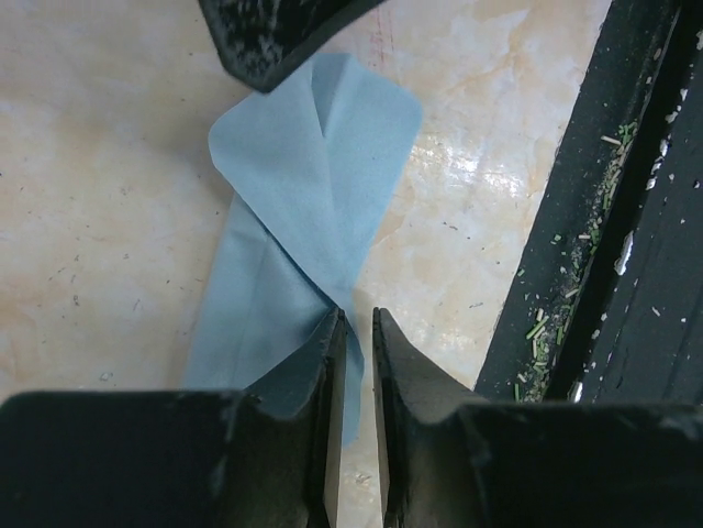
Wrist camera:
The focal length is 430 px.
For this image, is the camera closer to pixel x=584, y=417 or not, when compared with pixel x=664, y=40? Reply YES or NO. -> YES
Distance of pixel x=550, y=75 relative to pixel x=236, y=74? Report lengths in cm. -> 13.0 cm
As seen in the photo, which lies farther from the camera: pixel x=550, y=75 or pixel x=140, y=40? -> Pixel x=550, y=75
